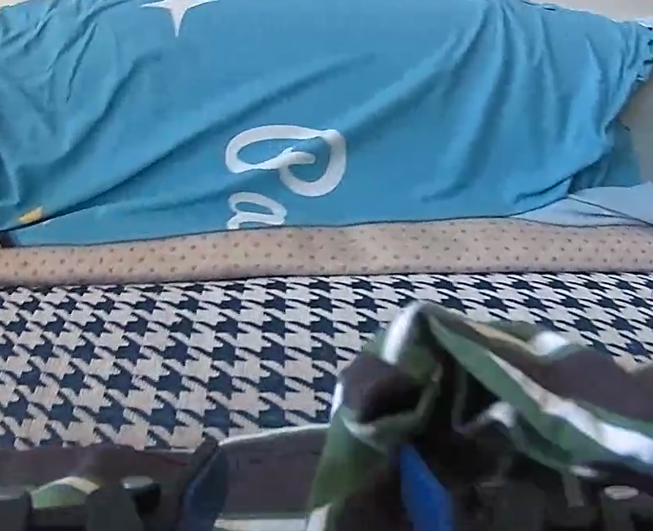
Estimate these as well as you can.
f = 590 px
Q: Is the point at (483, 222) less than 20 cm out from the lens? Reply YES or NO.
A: NO.
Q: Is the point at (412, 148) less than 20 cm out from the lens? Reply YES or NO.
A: NO.
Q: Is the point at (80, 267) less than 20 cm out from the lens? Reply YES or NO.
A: NO.
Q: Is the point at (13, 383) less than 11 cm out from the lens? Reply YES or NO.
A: NO.
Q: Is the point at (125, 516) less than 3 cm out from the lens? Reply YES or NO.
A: NO.
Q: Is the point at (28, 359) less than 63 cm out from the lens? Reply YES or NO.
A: YES.
